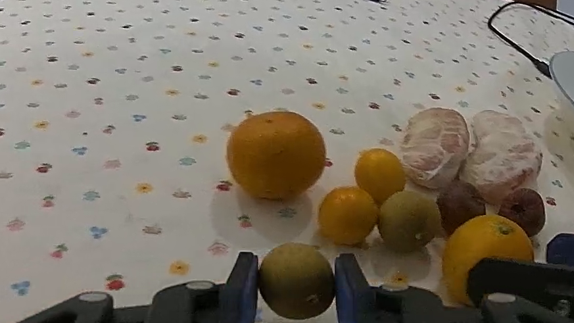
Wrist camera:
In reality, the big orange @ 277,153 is four centimetres wide.
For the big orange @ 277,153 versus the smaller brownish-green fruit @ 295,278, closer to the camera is the smaller brownish-green fruit.
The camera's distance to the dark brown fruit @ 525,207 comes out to twenty-two centimetres.
